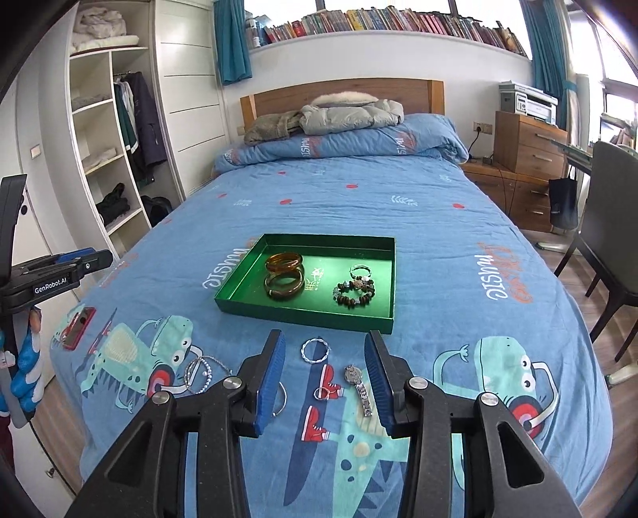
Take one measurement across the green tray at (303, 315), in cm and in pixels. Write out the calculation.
True size: about 31.1 cm
Opposite edges: (228, 276), (394, 285)
Apparent size = sqrt((394 - 228)^2 + (285 - 276)^2) = 166 px
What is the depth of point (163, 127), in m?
1.152
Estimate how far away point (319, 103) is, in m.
1.290
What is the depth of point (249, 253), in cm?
50.4
